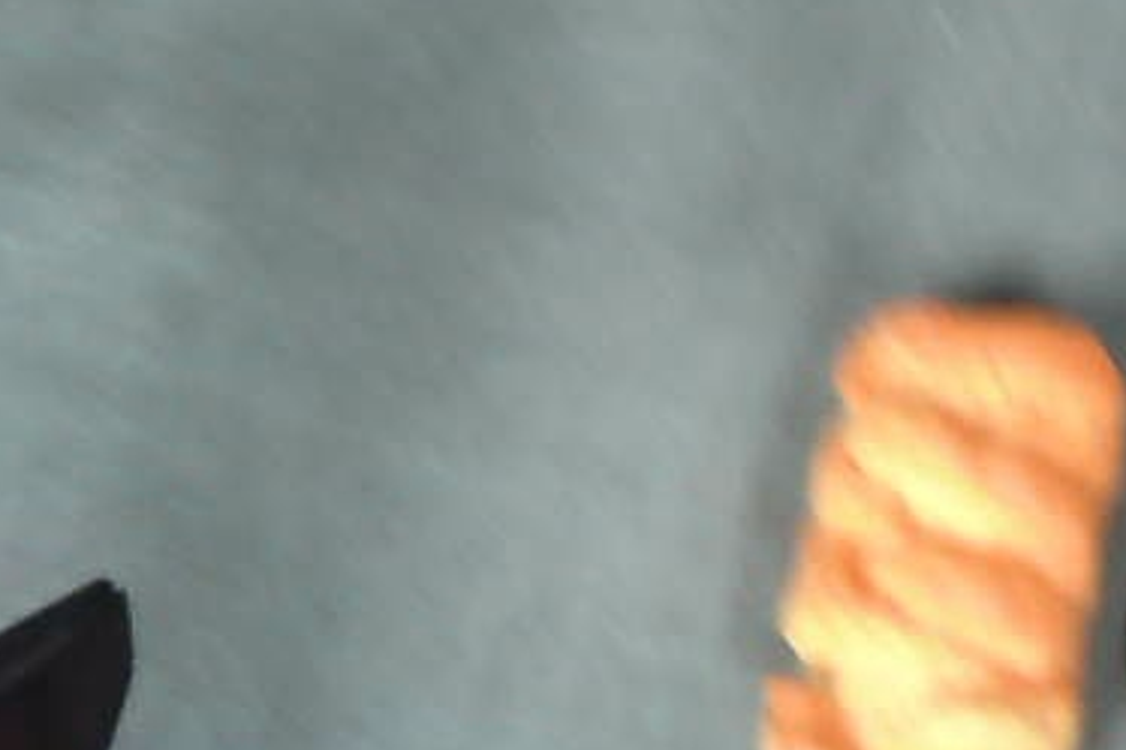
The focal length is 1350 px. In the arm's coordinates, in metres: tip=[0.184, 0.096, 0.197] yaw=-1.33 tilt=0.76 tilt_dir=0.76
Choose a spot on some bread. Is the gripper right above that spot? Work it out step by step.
Bread: at (949, 585)
Spot straight below the gripper: (961, 649)
Error right in the image ~ -0.001 m
Error up in the image ~ 0.012 m
Image right, in the arm's axes = (cos(yaw), sin(yaw)) = (cos(-1.33), sin(-1.33)) = (0.238, -0.971)
Image up, in the arm's axes = (-sin(yaw), cos(yaw)) = (0.971, 0.238)
Move = error right * image right + error up * image up = -0.001 * (0.238, -0.971) + 0.012 * (0.971, 0.238) = (0.011, 0.004) m
Goal = tip + move = (0.184, 0.096) + (0.011, 0.004) = (0.195, 0.100) m
Distance to move = sqrt(0.011**2 + 0.004**2) = 0.012 m
Lined up (within 0.02 m)? 0.012 < 0.02, so yes
